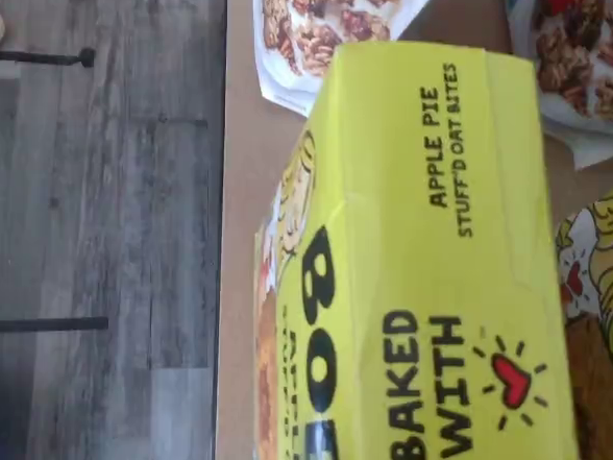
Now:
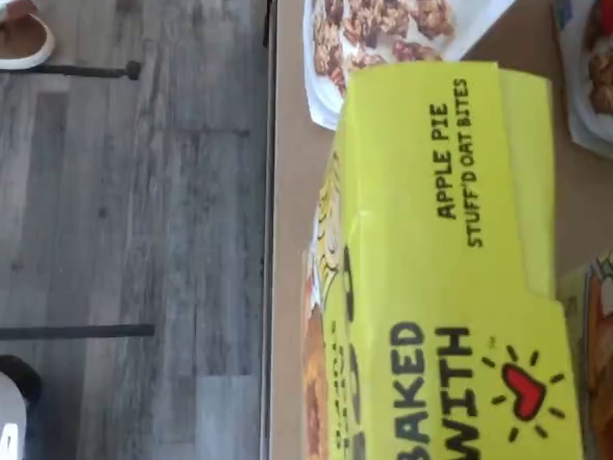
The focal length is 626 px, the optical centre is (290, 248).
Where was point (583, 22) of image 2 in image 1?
[531, 2]
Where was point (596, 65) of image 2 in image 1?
[544, 43]
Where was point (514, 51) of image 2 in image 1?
[464, 32]
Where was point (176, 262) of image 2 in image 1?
[131, 253]
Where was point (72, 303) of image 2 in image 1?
[22, 295]
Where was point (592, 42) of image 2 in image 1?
[540, 21]
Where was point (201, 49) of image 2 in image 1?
[157, 37]
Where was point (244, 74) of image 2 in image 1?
[201, 64]
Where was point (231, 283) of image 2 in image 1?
[188, 274]
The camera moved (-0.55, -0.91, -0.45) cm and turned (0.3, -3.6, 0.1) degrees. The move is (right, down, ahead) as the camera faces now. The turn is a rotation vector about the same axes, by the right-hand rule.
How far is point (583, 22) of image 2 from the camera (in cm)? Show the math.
In image 1: (531, 2)
Lens distortion: small
Without the rotation = (531, 2) rotated by (-0.3, 3.6, -0.1) degrees = (576, -1)
Disparity in y = -1 - 22 = -23 px
Pixels from centre = -1 - 248 = -249 px
Depth = (focal length × move down - pixels from centre × move ahead) / disparity = (626 × (-0.91) - (-249) × (-0.45)) / (-23) = (-569.66 - 112.05) / (-23) = -681.71 / (-23) = 29.6 cm
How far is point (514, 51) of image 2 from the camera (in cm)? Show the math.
In image 1: (464, 32)
Lens distortion: small
Without the rotation = (464, 32) rotated by (-0.3, 3.6, -0.1) degrees = (506, 31)
Disparity in y = 31 - 51 = -20 px
Pixels from centre = 31 - 248 = -217 px
Depth = (focal length × move down - pixels from centre × move ahead) / disparity = (626 × (-0.91) - (-217) × (-0.45)) / (-20) = (-569.66 - 97.65) / (-20) = -667.31 / (-20) = 33.4 cm
